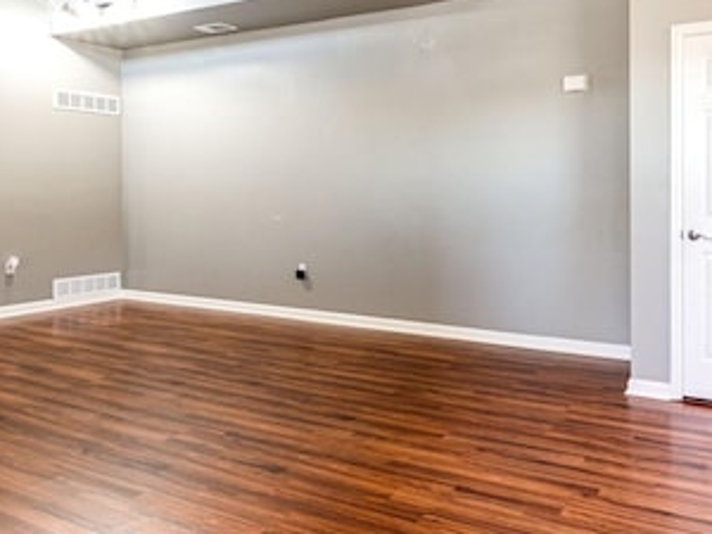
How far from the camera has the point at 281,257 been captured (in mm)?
5958

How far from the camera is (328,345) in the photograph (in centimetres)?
492

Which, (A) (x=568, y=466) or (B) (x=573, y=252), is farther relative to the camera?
(B) (x=573, y=252)

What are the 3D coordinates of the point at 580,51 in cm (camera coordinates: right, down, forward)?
(160, -155, 389)

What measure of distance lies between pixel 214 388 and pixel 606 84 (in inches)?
128

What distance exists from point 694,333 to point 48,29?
21.6 feet

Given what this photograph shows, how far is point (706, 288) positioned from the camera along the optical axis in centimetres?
295

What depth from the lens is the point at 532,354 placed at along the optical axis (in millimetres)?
4276

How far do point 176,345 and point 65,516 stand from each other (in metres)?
2.58

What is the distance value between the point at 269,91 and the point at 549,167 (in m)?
2.93

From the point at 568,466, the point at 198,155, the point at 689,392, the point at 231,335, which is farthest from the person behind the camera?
the point at 198,155

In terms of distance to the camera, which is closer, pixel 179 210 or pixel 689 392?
pixel 689 392

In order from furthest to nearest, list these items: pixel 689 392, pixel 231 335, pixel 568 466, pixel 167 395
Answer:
pixel 231 335 → pixel 167 395 → pixel 689 392 → pixel 568 466

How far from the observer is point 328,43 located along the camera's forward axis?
17.6 feet

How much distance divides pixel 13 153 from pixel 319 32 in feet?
10.5

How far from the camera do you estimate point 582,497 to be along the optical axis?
2278 mm

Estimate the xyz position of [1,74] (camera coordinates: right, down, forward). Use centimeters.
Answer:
(-314, -184, 640)

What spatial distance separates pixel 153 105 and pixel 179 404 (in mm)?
4100

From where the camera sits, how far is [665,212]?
303 centimetres

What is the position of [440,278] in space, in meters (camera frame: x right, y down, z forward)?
(0.73, 0.09, 4.87)

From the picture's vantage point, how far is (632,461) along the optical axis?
8.24ft

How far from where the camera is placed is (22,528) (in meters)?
2.62
